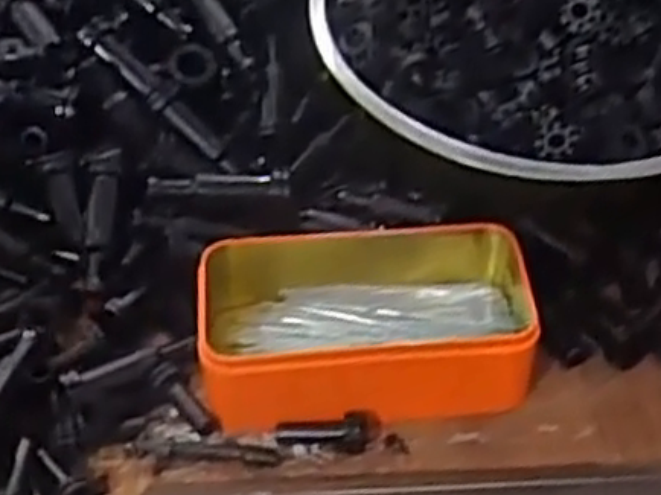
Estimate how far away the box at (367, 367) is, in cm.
48.5
